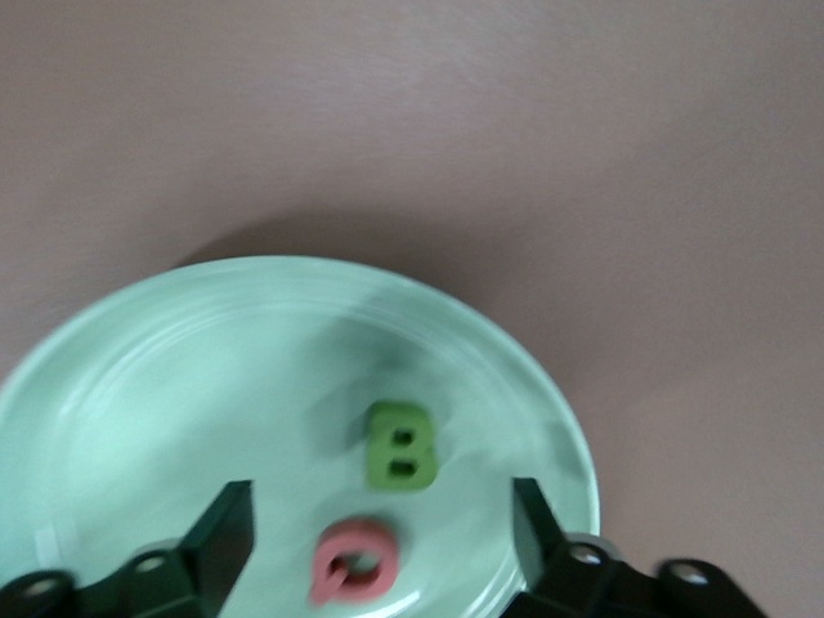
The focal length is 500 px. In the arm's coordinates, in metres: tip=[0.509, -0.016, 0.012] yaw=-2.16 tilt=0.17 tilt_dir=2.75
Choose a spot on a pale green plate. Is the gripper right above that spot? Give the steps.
Pale green plate: pixel (213, 374)
Spot straight below the gripper: (382, 478)
Gap right in the image ≈ -0.055 m
Gap up in the image ≈ 0.038 m
Image right, in the arm's axes = (cos(yaw), sin(yaw)) = (cos(-2.16), sin(-2.16)) = (-0.556, -0.831)
Image up, in the arm's axes = (-sin(yaw), cos(yaw)) = (0.831, -0.556)
Move = gap right · image right + gap up · image up = -0.055 · (-0.556, -0.831) + 0.038 · (0.831, -0.556) = (0.062, 0.025) m
New position = tip + move = (0.509, -0.016) + (0.062, 0.025) = (0.571, 0.009) m
Length of the move = √(0.062² + 0.025²) = 0.067 m
Lined up (within 0.02 m)? 0.067 ≥ 0.02, so no
